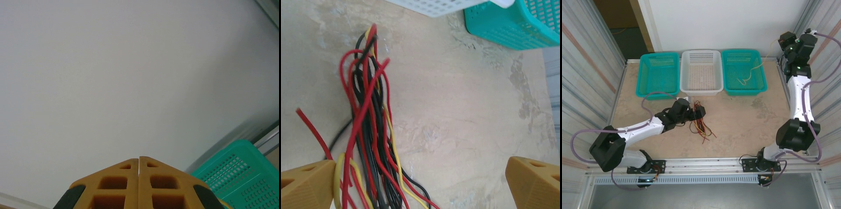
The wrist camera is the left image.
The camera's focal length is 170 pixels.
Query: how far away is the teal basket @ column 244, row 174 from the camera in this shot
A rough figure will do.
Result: 439 mm.
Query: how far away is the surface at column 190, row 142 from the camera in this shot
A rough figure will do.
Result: 533 mm.
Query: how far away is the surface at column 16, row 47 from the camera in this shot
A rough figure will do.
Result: 384 mm.
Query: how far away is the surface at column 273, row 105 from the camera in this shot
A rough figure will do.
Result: 482 mm.
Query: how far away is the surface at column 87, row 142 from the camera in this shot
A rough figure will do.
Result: 517 mm.
